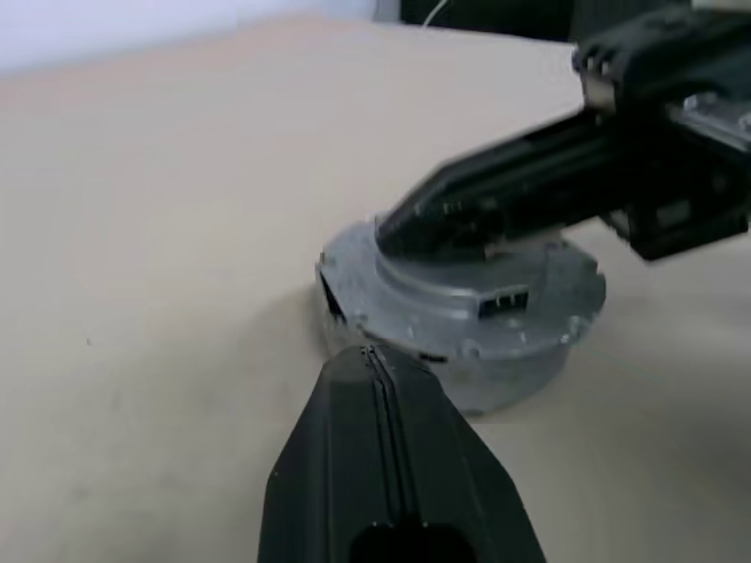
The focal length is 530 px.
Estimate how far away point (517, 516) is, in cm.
6.0
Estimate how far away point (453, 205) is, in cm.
15.8
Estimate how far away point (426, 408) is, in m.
0.072
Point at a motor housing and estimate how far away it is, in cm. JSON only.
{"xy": [498, 376], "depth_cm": 15.6}
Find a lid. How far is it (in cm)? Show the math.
Location: (463, 285)
Opposite edges: (325, 282), (598, 308)
Size in pixels = sqrt((598 - 325)**2 + (308 - 282)**2) = 274 px
True size ~ 8.7 cm
Distance from the camera = focal length * true size / size in pixels = 530 * 8.7 / 274 = 16.8 cm
